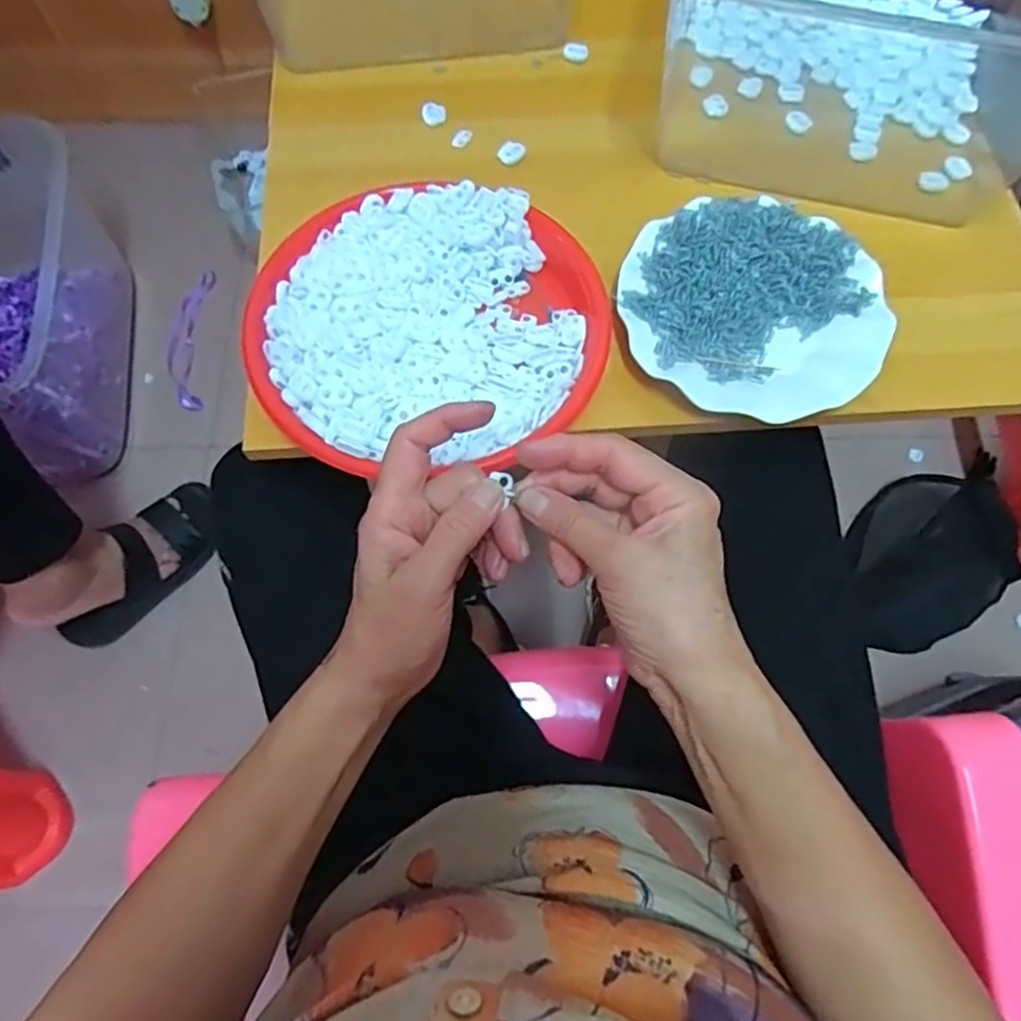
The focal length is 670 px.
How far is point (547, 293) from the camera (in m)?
0.44
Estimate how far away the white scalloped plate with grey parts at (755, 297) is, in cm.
47.1
